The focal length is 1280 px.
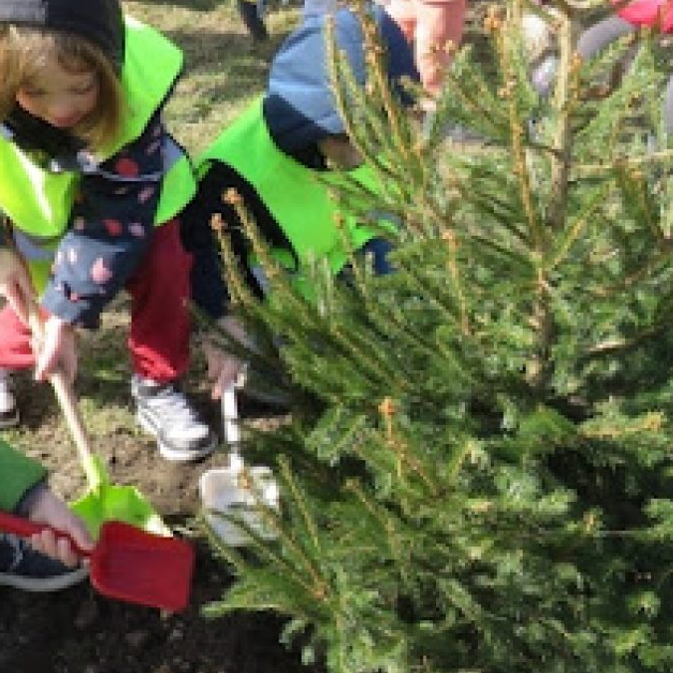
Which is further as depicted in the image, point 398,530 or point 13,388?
point 13,388

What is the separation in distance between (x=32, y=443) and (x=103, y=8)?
1240mm

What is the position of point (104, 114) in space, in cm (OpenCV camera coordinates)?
(-48, -45, 262)

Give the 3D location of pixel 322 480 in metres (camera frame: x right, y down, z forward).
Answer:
(-0.03, 0.26, 2.31)

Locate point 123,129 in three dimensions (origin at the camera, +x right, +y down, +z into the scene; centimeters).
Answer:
(-45, -44, 273)

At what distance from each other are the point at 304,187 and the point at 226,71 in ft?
8.19

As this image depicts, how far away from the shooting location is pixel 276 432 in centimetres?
237

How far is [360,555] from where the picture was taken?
2094mm

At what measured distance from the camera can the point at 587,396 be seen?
6.71ft

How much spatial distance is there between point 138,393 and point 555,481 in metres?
1.58

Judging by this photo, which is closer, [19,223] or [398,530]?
[398,530]

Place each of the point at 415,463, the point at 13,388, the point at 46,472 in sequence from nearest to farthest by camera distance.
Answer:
the point at 415,463 < the point at 46,472 < the point at 13,388

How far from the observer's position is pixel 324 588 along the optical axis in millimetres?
2025

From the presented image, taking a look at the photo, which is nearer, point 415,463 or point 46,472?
point 415,463

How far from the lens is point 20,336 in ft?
10.7

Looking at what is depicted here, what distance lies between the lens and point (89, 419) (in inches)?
132

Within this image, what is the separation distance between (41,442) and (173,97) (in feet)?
7.52

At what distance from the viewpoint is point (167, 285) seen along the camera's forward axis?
10.4 feet

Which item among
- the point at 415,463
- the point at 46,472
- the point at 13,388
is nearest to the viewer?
the point at 415,463

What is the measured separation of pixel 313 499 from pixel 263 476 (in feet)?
0.64

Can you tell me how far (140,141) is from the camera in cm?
281

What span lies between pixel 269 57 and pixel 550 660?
391cm

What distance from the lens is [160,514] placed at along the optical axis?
302 cm
